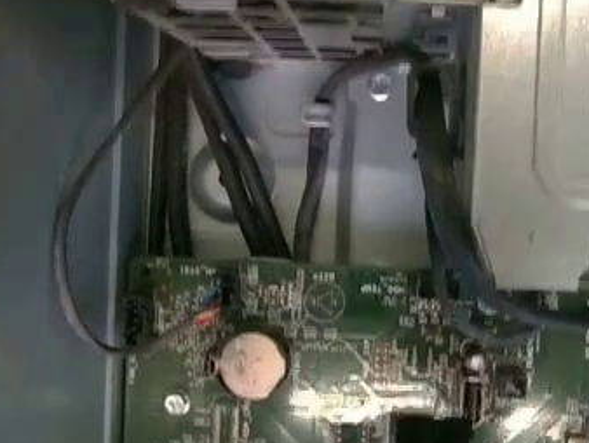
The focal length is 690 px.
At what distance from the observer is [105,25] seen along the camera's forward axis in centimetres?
19.7

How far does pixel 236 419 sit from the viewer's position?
22.1 cm

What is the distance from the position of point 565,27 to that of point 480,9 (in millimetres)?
16

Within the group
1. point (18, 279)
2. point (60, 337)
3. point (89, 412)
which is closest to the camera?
point (18, 279)

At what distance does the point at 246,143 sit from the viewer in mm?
222

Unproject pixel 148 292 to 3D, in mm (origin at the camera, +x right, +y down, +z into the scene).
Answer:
(-43, 21, 221)

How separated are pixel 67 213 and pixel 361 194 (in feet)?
0.293

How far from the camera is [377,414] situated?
214mm

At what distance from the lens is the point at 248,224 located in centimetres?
22.4

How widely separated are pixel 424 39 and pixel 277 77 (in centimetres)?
7.9

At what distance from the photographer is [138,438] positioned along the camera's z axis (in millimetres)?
225

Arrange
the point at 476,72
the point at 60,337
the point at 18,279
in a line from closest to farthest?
the point at 476,72
the point at 18,279
the point at 60,337

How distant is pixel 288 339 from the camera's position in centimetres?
21.7

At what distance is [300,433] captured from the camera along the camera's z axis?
218 millimetres

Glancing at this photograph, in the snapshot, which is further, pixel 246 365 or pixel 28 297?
pixel 246 365

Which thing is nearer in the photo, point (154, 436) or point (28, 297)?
point (28, 297)

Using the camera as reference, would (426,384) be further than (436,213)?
Yes

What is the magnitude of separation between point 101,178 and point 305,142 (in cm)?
6.4

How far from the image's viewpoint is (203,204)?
233 mm

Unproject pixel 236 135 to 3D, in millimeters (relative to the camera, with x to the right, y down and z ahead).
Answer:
(-18, -27, 220)

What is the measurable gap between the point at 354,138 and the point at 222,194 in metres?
0.047

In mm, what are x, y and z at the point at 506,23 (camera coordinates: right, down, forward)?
(39, -36, 121)

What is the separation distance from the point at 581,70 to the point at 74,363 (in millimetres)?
148
